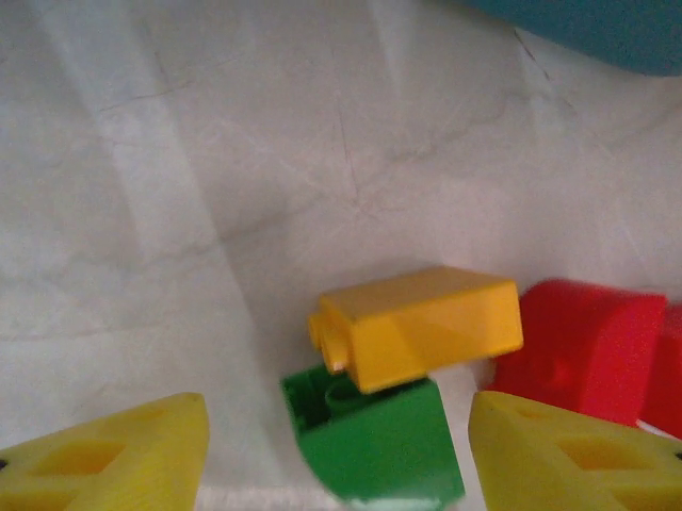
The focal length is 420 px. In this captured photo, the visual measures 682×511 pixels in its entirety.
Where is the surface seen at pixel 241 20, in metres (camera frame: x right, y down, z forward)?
(-0.023, -0.058, 0.102)

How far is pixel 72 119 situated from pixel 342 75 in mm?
66

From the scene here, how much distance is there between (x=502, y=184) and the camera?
123 millimetres

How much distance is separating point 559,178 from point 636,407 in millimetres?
67

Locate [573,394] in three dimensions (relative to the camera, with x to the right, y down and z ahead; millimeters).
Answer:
(57, 33, 99)

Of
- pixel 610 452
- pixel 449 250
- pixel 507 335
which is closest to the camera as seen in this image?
pixel 610 452

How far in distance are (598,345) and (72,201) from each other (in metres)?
0.128

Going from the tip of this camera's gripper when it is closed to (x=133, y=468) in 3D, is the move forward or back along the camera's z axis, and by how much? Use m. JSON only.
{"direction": "back", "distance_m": 0.031}

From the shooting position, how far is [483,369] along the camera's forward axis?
0.415ft

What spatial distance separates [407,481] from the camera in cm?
8.8

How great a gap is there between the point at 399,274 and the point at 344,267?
0.63 inches

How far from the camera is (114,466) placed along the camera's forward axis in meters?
0.061

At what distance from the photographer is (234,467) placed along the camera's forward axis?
0.366 feet

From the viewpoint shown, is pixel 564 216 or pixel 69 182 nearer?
pixel 69 182

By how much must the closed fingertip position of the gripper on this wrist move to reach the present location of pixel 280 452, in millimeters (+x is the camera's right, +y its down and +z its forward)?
(-16, 19, 21)

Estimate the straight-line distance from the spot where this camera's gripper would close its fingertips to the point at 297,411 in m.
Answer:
0.010

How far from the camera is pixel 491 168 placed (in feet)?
0.399

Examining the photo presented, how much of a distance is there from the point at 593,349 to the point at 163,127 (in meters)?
0.115

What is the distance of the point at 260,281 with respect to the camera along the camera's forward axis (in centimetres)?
10.9

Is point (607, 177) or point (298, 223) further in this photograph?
point (607, 177)

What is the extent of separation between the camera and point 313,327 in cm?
10.5

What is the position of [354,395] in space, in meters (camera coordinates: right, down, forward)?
(0.004, 0.031, 0.092)

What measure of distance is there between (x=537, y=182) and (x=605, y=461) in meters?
0.081

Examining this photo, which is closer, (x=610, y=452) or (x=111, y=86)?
(x=610, y=452)

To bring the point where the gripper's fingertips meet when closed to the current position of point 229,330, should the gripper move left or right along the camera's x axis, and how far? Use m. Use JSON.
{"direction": "left", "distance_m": 0.028}

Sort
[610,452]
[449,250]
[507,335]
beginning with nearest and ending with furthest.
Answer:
[610,452] → [507,335] → [449,250]

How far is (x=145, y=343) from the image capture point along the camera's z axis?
0.339 feet
